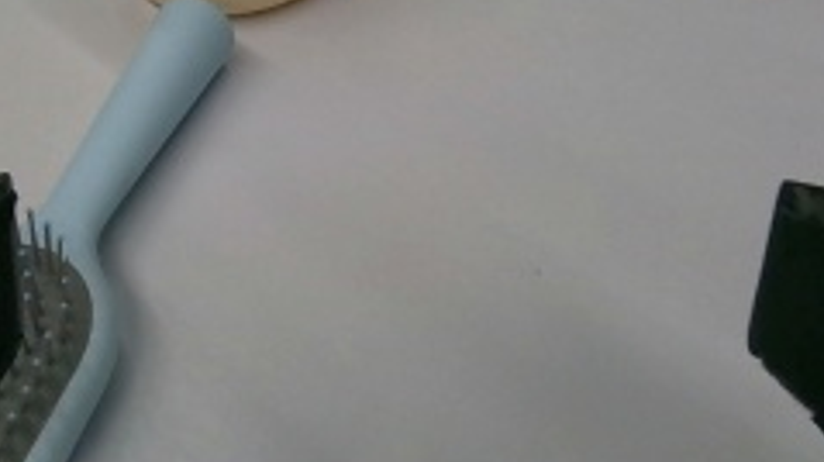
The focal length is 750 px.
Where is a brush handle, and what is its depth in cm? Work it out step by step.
Location: (184, 46)
Edges: (104, 104), (164, 144)
Apparent size = √((164 - 104)² + (144 - 104)²) = 72 px
Actual size ≈ 2.4 cm
Distance from the camera = focal length · actual size / apparent size = 750 · 2.4 / 72 = 25.0 cm
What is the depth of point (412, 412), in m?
0.188
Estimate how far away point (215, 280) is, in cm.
22.1
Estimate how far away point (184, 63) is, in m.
0.263
